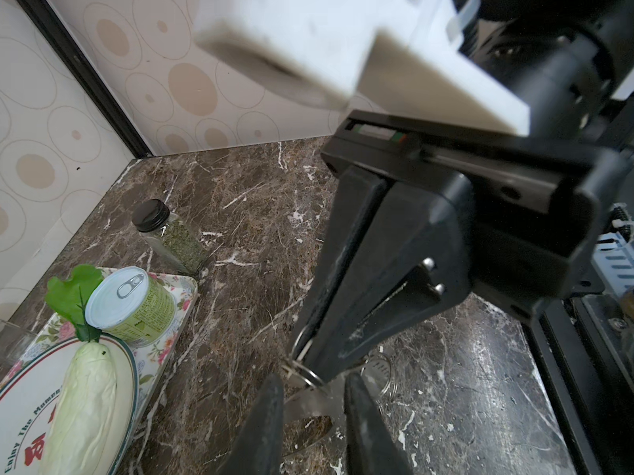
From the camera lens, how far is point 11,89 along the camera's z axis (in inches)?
17.56

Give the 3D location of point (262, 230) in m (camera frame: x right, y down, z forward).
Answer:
(-0.087, -0.010, 0.420)

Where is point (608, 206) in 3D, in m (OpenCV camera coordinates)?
(0.074, -0.007, 0.069)

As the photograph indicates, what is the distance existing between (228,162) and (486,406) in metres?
0.54

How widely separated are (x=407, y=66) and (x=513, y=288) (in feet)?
0.29

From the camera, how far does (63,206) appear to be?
20.42 inches

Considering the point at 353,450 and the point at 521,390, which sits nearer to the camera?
the point at 353,450

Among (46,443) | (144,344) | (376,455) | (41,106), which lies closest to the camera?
(376,455)

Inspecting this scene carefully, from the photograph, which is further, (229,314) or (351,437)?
(229,314)

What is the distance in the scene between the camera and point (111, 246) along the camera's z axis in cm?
45.9

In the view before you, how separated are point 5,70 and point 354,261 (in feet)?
2.29

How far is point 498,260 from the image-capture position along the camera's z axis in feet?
0.33

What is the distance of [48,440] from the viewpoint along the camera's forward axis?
240 mm

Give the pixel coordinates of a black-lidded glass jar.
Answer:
(171, 241)

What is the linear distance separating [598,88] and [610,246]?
1.038 feet

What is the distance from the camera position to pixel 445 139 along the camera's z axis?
0.310 feet

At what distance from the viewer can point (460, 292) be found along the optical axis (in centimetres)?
11.8

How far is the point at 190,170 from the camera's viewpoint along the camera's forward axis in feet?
1.83
